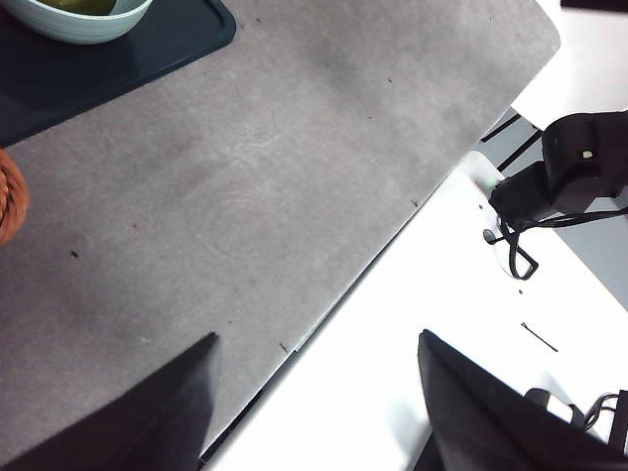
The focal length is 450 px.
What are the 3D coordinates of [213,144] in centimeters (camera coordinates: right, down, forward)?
(-8.5, -7.7, 38.3)

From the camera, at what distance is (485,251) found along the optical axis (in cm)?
50.0

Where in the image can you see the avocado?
(83, 4)

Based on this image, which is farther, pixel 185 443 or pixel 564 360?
pixel 564 360

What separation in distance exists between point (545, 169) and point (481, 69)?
25.3cm

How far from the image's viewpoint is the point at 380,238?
43.3 cm

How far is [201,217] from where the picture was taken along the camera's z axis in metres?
0.35

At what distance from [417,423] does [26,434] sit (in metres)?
0.28

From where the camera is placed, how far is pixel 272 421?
0.32 m

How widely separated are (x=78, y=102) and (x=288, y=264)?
199 millimetres

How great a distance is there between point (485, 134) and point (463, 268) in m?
0.21

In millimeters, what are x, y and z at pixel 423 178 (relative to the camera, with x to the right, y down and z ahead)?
(121, -63, 497)

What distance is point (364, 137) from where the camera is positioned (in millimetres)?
477

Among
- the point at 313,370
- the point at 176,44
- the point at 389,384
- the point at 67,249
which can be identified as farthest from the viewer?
the point at 176,44

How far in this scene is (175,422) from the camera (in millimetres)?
92

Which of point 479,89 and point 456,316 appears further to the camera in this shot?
point 479,89

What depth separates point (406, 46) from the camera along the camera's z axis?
1.898 ft

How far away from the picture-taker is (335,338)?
0.37 metres
